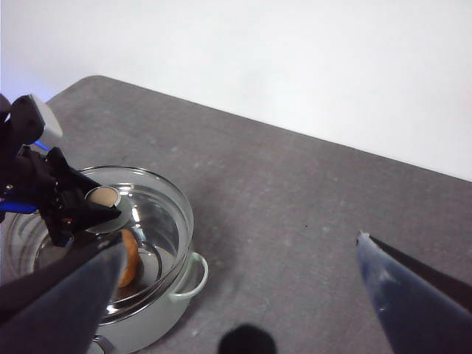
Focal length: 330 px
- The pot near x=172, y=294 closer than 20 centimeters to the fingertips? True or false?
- false
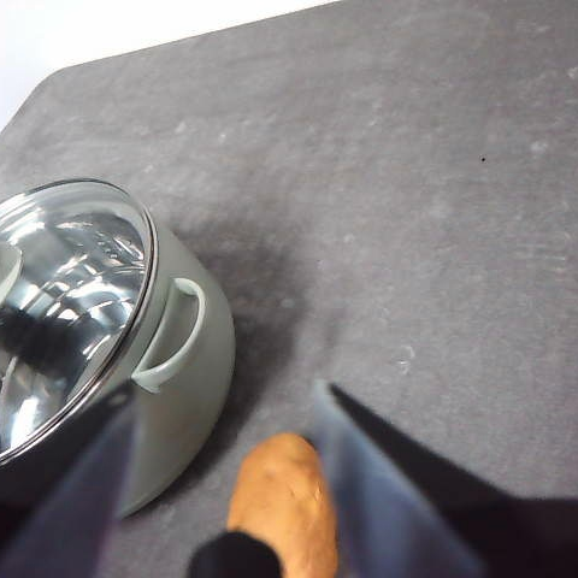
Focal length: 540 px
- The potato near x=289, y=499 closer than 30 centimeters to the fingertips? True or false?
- true
